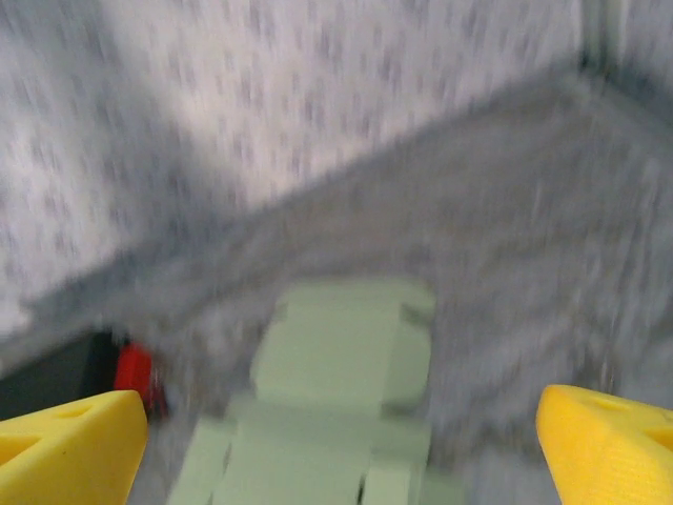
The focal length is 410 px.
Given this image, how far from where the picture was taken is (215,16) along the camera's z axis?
1.525 ft

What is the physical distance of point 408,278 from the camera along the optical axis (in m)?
0.451

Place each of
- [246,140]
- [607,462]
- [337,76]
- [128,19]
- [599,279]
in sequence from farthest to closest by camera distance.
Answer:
[246,140] → [337,76] → [128,19] → [599,279] → [607,462]

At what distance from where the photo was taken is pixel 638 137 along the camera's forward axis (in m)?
0.425

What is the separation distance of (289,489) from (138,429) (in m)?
0.318

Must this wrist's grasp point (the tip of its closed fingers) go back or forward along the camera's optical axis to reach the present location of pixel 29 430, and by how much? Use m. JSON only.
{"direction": "back", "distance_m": 0.021}

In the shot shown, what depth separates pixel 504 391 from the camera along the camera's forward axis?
0.339m

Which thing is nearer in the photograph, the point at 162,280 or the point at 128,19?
the point at 128,19

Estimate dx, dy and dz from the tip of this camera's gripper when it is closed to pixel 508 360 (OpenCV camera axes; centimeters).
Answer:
(14.6, 5.7, 25.9)

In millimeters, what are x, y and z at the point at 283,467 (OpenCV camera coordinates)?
(-51, 201, 383)

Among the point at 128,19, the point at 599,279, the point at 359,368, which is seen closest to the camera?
the point at 599,279

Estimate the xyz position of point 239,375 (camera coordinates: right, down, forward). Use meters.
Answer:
(-0.115, 0.142, 0.478)

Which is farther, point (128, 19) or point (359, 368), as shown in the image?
point (128, 19)

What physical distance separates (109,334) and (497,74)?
642mm

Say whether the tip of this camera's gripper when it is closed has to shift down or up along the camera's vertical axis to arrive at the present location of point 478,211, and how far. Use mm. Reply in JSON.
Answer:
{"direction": "up", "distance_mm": 81}

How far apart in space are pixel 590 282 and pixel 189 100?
50.0 centimetres

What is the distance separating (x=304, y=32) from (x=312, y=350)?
0.375 m

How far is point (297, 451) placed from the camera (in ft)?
1.274

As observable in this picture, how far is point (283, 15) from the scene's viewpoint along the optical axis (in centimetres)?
47.4

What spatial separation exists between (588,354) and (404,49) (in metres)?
0.409

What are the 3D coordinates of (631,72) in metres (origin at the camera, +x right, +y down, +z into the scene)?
(0.362, -0.223, 0.502)

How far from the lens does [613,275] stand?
0.354 meters

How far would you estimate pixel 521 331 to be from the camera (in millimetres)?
361

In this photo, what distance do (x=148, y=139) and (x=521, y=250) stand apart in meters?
0.490

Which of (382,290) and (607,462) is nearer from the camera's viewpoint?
(607,462)

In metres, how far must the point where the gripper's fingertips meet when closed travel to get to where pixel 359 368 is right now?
0.330

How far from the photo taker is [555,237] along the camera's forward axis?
15.75 inches
